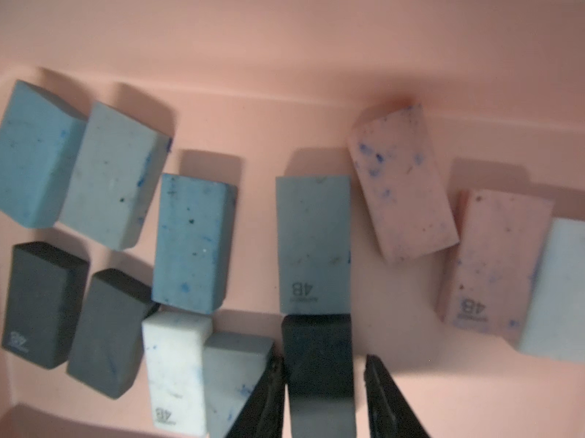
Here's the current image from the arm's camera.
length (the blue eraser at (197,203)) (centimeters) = 4.5
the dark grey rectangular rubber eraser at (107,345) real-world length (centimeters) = 4.6
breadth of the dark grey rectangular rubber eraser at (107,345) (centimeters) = 2.6
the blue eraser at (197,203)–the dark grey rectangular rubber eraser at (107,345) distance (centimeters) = 6.7
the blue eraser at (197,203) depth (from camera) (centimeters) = 8.5
